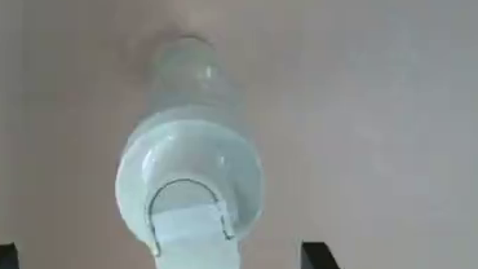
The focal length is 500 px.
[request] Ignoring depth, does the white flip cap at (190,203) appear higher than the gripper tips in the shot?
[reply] Yes.
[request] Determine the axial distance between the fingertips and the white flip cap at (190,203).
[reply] 0.015 meters in the pointing direction.
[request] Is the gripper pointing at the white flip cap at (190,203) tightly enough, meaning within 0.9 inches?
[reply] Yes
